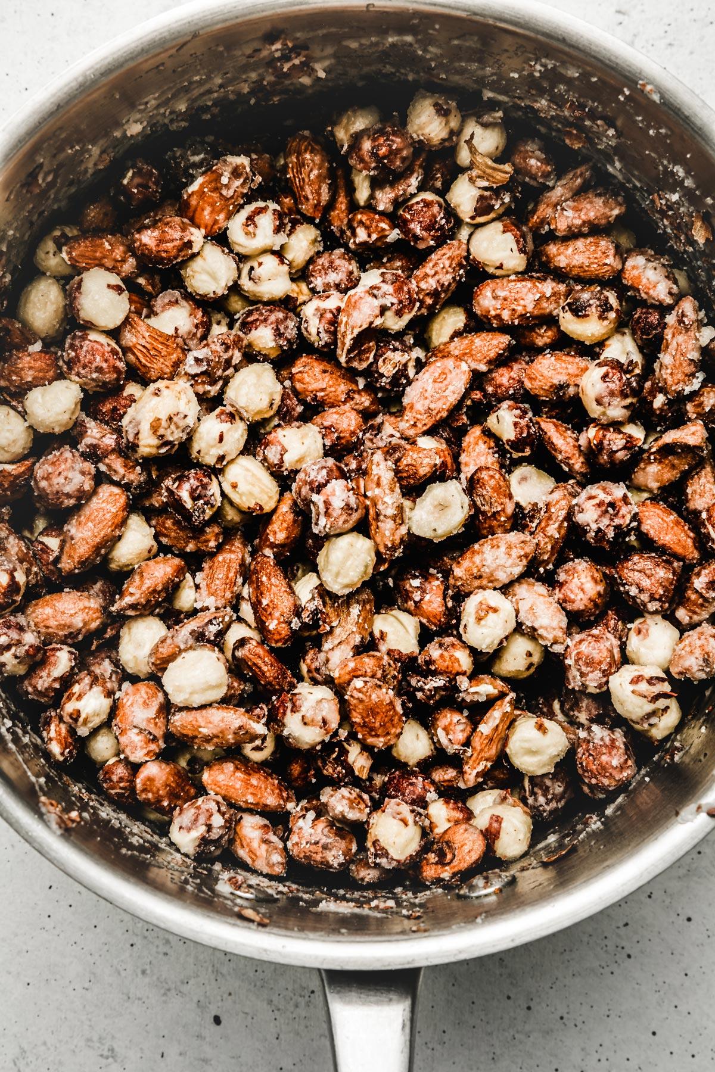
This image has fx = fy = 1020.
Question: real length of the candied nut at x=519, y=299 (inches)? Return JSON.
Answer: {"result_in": 0.8}

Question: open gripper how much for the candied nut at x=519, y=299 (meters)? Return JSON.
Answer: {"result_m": 0.011}

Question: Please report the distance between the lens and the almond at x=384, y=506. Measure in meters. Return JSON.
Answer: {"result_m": 0.215}

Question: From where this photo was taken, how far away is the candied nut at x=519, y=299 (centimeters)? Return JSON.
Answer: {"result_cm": 22.6}

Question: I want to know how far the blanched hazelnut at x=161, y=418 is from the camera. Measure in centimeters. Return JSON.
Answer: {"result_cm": 21.7}

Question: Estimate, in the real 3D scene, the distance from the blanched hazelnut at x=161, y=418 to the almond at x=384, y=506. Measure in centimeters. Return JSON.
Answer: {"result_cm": 5.1}

